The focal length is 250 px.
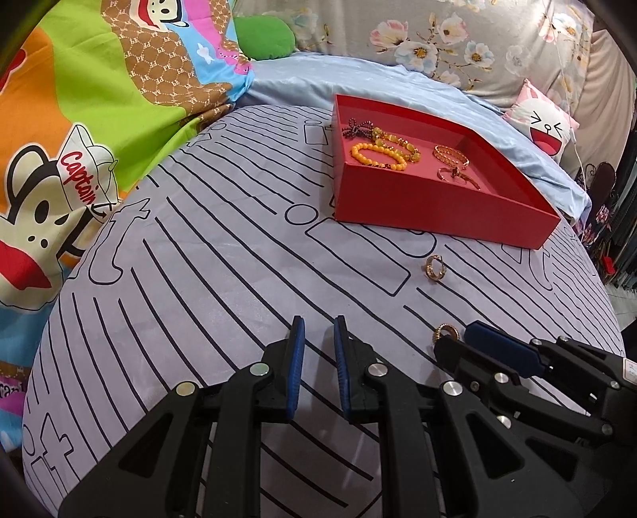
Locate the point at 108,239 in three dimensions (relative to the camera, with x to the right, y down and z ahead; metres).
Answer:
(-0.173, -0.016, 0.146)

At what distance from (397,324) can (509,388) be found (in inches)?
3.06

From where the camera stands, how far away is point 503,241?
18.9 centimetres

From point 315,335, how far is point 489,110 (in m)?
1.32

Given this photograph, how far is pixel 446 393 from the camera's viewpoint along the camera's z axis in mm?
62

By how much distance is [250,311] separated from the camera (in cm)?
13.0

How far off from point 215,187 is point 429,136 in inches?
13.12

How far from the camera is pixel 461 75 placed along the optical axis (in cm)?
84.9

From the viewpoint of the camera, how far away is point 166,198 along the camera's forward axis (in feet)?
0.60

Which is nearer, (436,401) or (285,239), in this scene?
(436,401)

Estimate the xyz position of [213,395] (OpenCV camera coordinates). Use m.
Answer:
(-0.036, 0.047, 0.069)

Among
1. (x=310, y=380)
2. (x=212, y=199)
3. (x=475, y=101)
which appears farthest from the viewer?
(x=475, y=101)

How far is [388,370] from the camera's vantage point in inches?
3.01

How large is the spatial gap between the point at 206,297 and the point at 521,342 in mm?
180

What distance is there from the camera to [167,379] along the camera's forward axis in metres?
0.10

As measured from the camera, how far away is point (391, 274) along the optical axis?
0.16 m

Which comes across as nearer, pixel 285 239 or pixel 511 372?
pixel 511 372

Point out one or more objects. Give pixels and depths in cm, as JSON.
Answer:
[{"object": "red tray", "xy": [438, 215], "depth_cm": 17.1}]
